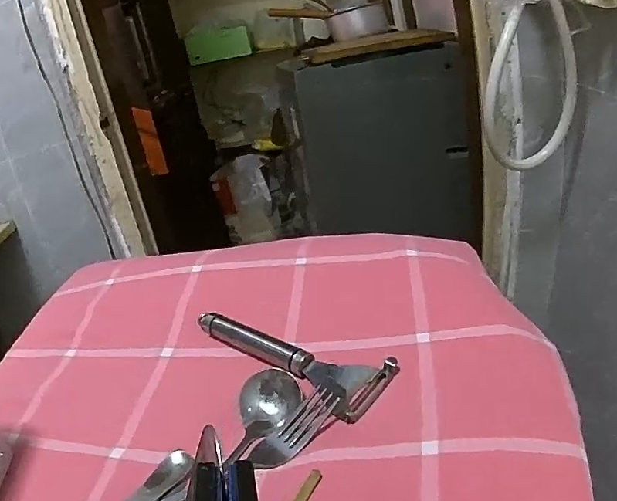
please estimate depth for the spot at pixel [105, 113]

0.779 m

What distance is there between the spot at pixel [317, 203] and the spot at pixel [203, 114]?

1.045 m

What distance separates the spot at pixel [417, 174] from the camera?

1.216 m

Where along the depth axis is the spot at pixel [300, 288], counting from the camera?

0.413 m

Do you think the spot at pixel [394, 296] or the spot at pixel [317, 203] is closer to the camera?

the spot at pixel [394, 296]

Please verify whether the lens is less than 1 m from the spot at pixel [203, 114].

no

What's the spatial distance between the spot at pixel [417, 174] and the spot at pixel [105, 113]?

0.771 m

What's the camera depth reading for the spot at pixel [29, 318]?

0.916 m

